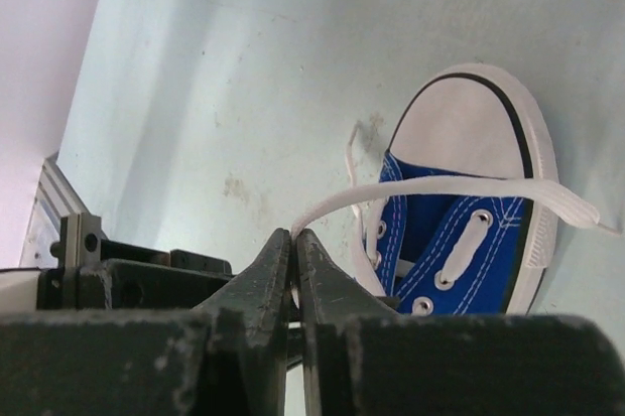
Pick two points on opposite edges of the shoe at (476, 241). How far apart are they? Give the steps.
Actual span ≈ 10.5 cm
Edges: (391, 140), (531, 305)
Span in pixels = √((531 − 391)² + (305 − 140)²) = 216 px
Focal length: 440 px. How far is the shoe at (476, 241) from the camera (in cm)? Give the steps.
Distance = focal length × actual span / span in pixels = 440 × 10.5 / 216 = 21.4 cm
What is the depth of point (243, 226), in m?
0.365
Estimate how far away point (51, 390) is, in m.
0.031
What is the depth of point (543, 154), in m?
0.193
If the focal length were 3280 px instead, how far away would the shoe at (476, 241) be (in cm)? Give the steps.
Distance = focal length × actual span / span in pixels = 3280 × 10.5 / 216 = 159.4 cm
